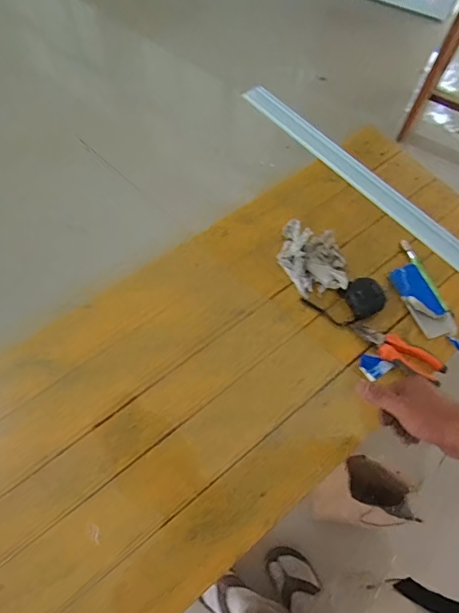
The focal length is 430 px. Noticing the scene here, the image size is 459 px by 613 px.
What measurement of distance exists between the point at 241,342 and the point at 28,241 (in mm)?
1897

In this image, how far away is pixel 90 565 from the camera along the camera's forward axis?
0.578m

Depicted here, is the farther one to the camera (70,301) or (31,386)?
(70,301)

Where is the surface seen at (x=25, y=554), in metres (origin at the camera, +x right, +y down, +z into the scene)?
(-0.274, 0.333, 0.577)

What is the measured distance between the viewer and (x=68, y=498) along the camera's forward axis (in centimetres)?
61.4

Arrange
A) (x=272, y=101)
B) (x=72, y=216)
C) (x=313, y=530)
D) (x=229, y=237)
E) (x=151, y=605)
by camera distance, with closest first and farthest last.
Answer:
(x=151, y=605), (x=229, y=237), (x=272, y=101), (x=313, y=530), (x=72, y=216)

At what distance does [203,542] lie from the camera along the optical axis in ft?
1.941

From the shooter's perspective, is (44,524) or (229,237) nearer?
(44,524)

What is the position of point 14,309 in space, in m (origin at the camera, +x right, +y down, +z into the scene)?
(-1.125, 0.016, 2.251)

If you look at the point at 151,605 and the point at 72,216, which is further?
the point at 72,216

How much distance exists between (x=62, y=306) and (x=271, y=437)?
6.671ft

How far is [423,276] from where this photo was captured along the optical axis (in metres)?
0.807

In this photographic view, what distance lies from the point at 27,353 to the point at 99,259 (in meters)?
1.839

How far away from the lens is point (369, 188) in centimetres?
91.1

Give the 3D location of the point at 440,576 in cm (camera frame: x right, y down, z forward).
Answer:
(50.1, 64.0, 102.1)

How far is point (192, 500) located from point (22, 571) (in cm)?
23.6

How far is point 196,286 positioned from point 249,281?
0.097m

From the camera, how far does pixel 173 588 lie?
0.569 metres

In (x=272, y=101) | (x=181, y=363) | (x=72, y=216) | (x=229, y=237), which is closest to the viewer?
(x=181, y=363)

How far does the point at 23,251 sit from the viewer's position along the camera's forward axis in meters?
2.245

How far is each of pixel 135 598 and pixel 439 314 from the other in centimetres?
65.0

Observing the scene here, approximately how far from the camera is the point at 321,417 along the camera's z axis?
679mm

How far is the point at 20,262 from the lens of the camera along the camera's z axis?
2.239 meters
